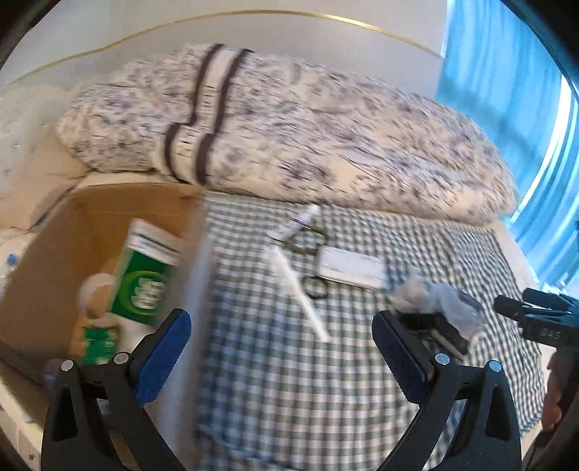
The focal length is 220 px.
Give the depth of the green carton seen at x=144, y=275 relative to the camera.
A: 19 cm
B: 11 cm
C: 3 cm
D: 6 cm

A

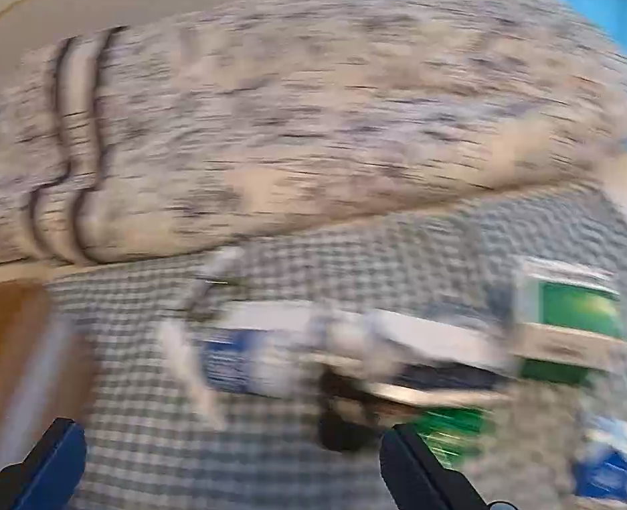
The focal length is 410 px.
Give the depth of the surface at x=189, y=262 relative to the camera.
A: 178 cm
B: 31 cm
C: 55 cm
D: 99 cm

C

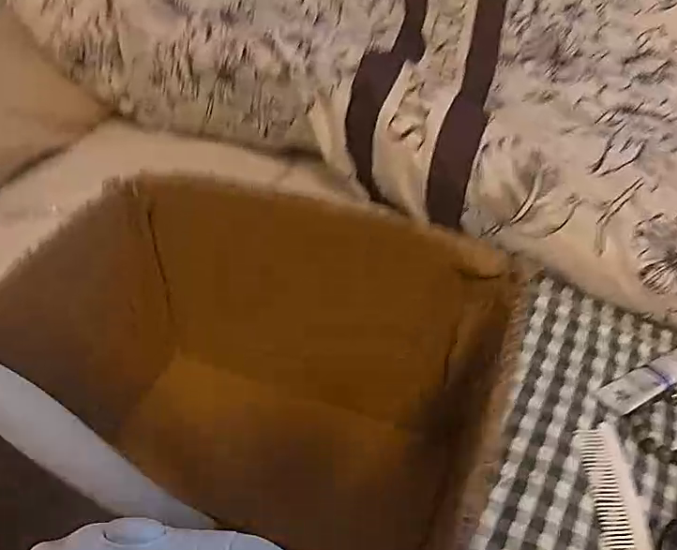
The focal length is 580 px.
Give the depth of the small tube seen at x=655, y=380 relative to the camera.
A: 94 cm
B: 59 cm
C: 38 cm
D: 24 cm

C

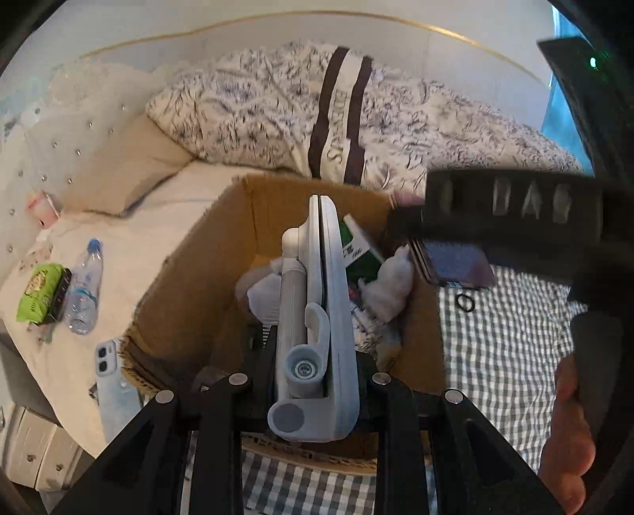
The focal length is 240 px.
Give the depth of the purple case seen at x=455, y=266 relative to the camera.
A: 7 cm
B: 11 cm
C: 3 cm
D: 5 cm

B

